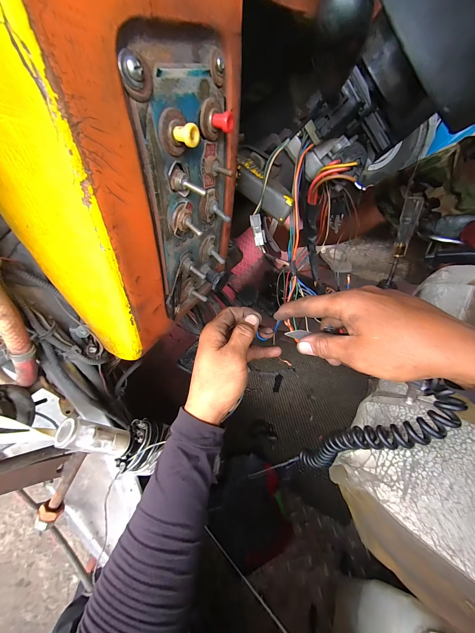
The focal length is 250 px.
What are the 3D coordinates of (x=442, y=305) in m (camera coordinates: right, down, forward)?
(0.326, -0.017, 0.392)

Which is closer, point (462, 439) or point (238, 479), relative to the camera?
point (462, 439)

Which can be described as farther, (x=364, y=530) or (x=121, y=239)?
(x=364, y=530)

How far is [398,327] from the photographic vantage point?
0.597 feet

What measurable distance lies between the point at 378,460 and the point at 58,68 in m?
0.358

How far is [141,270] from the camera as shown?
0.636ft

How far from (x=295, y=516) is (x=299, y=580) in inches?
3.43

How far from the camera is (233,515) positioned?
0.466 metres

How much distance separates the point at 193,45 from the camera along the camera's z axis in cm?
15.8

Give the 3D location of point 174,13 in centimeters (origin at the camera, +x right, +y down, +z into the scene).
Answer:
(-3.4, -16.7, 13.6)

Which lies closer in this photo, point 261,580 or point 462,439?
point 462,439

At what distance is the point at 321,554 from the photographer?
430mm

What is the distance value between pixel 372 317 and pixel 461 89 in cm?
17.3

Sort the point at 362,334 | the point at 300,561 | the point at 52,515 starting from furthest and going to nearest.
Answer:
the point at 300,561 → the point at 52,515 → the point at 362,334

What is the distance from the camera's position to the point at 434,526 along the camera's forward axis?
0.666 feet

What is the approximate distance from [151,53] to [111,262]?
0.393ft

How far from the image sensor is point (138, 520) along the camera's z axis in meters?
0.237

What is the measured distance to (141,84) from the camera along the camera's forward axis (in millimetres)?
136

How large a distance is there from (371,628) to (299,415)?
1.203ft

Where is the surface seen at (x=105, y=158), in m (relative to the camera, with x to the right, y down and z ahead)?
(-0.071, -0.086, 0.134)

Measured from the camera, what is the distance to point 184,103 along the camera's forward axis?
0.165 m

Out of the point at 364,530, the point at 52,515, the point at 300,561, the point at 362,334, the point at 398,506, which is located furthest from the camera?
the point at 300,561

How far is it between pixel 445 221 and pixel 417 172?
165 mm
